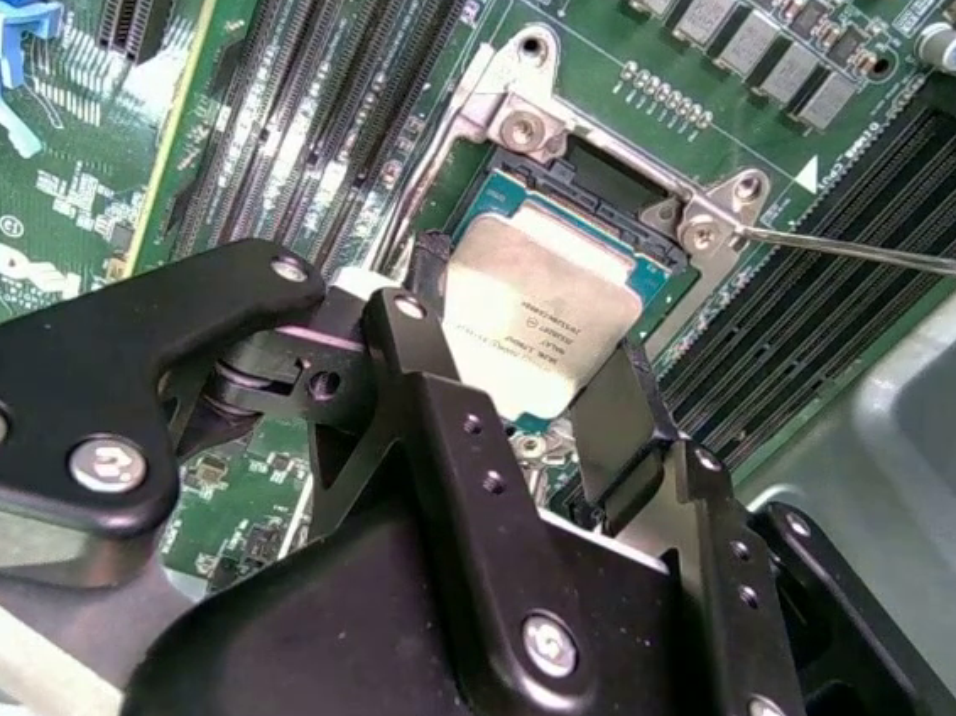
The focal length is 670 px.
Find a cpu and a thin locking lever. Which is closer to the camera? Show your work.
Cpu: at (546, 309), depth ~ 14.8 cm
Thin locking lever: at (874, 254), depth ~ 11.6 cm
Depths: 11.6 < 14.8
Closer to the camera: thin locking lever
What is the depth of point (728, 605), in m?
0.082
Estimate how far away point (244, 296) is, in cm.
9.4
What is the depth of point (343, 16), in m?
0.123
